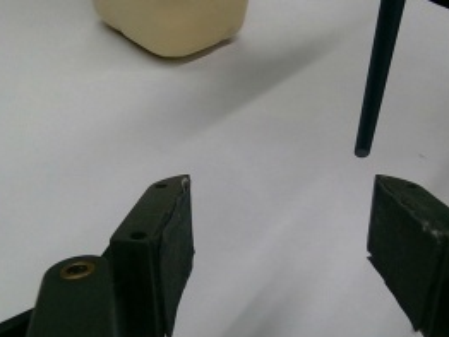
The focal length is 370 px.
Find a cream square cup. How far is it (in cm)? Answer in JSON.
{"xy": [172, 23], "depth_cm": 21.5}
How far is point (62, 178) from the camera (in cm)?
16.6
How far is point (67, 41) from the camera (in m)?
0.234
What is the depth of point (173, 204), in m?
0.089
